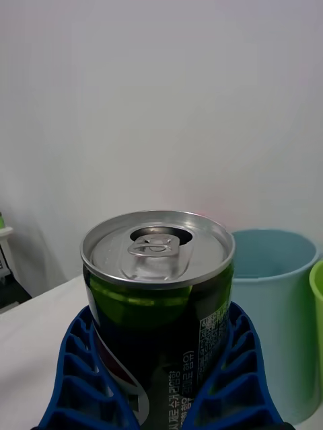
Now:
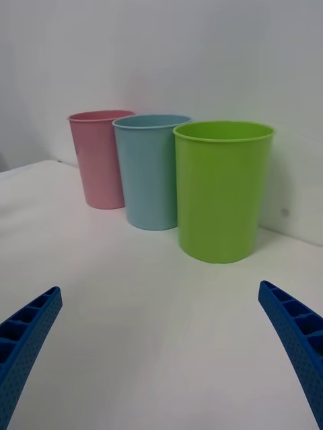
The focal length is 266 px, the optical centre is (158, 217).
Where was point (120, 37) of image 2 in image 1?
[181, 140]
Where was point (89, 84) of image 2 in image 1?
[144, 192]
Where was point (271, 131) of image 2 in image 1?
out of view
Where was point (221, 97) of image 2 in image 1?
out of view
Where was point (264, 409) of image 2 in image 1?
out of view
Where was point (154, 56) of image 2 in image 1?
[232, 158]
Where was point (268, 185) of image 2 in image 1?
out of view
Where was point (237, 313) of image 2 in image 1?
out of view
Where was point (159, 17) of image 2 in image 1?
[236, 112]
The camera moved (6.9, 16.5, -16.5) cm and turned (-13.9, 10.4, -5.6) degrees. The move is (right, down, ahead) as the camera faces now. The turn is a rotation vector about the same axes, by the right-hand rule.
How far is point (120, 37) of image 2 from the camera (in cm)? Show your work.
In image 1: (181, 140)
Lens distortion: too large to triangulate
Estimated depth: about 62.5 cm
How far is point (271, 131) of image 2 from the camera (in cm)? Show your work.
In image 1: out of view, so can't triangulate
Estimated depth: about 41.5 cm
